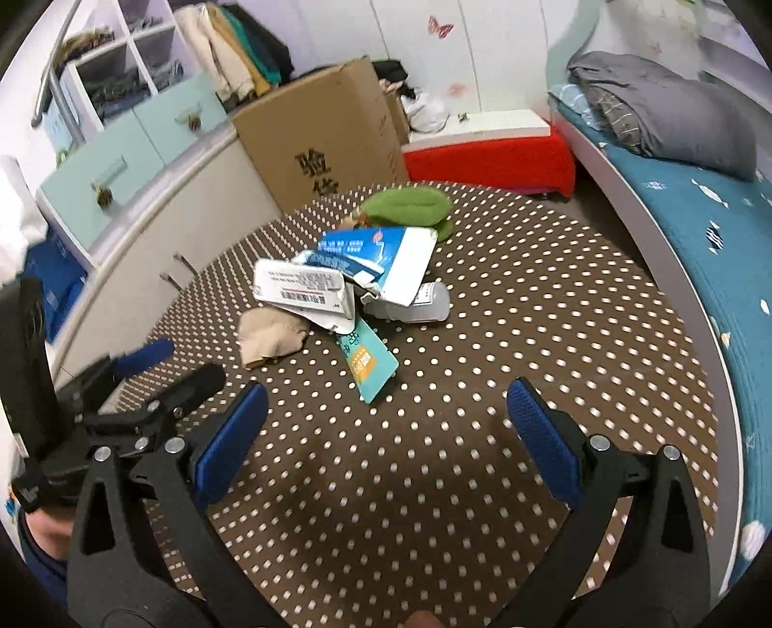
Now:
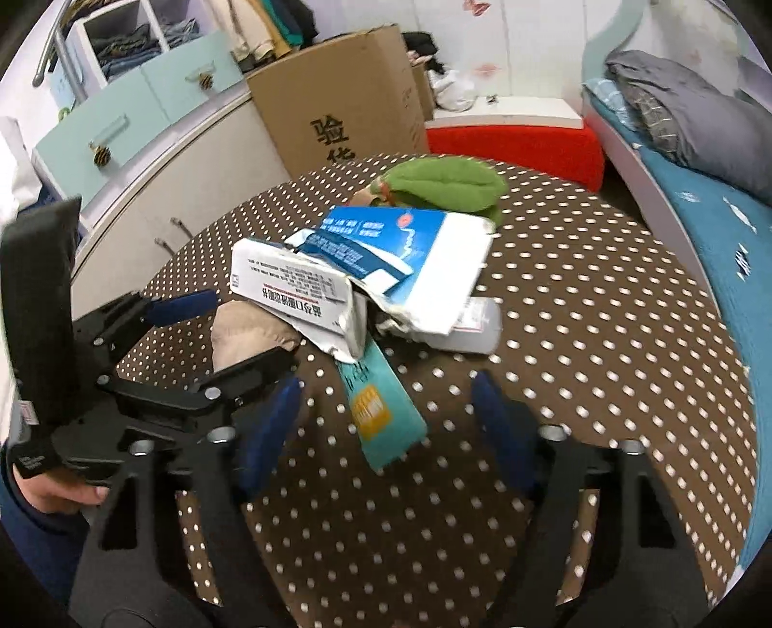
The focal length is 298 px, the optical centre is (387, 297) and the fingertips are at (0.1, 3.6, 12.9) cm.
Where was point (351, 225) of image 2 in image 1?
[340, 245]
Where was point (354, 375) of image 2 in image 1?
[350, 342]
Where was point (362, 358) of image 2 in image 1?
[354, 328]
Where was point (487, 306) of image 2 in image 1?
[434, 286]
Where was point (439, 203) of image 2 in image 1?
[401, 222]
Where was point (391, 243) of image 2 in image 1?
[370, 254]
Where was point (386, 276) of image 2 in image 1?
[367, 274]
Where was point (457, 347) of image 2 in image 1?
[418, 317]
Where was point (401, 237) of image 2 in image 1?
[376, 249]
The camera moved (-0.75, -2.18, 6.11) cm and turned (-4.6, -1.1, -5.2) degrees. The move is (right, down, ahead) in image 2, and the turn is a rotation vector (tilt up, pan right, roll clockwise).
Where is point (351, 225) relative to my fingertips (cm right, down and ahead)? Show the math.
Match in image 1: (340, 245)
Lens distortion: small
Without the rotation = (340, 245) rotated by (4.6, 1.1, 5.2) degrees = (351, 216)
Shift in y = 216 − 225 = -9 px, too small to triangulate
Depth by eye ≈ 17.2 cm
Right of the camera ≈ -2.2 cm
Down from the camera ≈ -4.3 cm
From the fingertips = (right, down, depth) − fingertips = (-2.2, -4.3, 17.2) − (0.1, 3.6, 12.9) = (-2.3, -7.9, 4.3) cm
Between the fingers? no
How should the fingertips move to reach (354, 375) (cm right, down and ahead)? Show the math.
Match in image 1: (350, 342)
Lens distortion: small
Without the rotation = (350, 342) rotated by (4.6, 1.1, 5.2) degrees = (353, 314)
Shift in y = 314 − 375 = -61 px
Pixels from centre = 314 − 297 = 17 px
Depth = (focal length × move down − pixels from centre × move ahead) ÷ shift = (298 × (-2.18) − 17 × 6.11) ÷ (-61) = (-649.64 − 103.87) ÷ (-61) = -753.51 ÷ (-61) = 12.4 cm
Right of the camera = (x − centre x) × depth ÷ focal length = (354 − 387) × 12.4 ÷ 298 = -1.4 cm
Down from the camera = (y − centre y) × depth ÷ focal length = (375 − 297) × 12.4 ÷ 298 = 3.2 cm
From the fingertips = (right, down, depth) − fingertips = (-1.4, 3.2, 12.4) − (0.1, 3.6, 12.9) = (-1.5, -0.4, -0.5) cm
Between the fingers? yes
